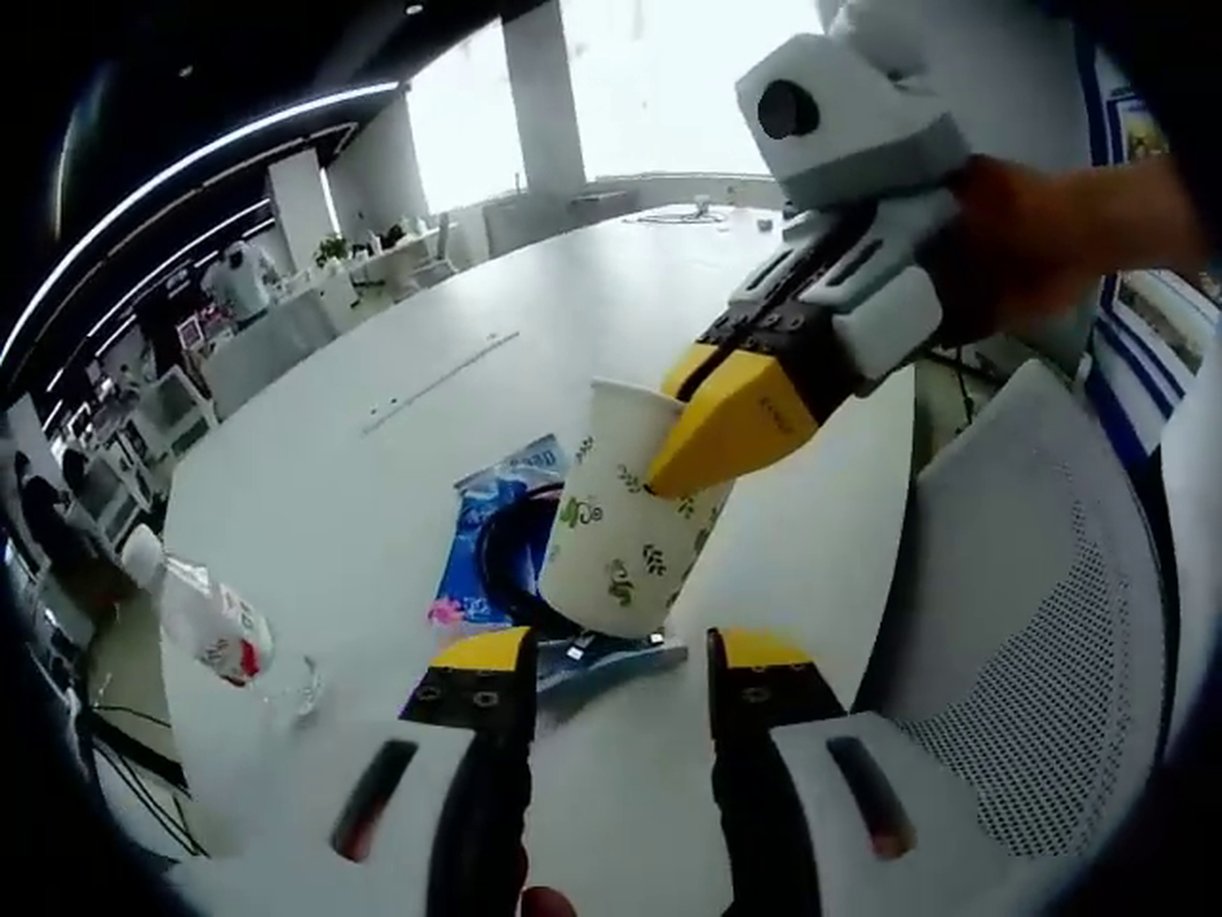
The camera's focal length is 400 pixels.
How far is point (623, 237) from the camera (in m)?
1.139
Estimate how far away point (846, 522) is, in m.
0.270
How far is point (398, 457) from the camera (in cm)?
39.6
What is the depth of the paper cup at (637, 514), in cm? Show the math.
Real size ≈ 4.9 cm
Edges: (561, 493), (707, 534)
Size in the image = √((707 - 561)² + (534 - 493)²) = 152 px
Distance from the camera = focal length × real size / size in the image = 400 × 4.9 / 152 = 12.9 cm
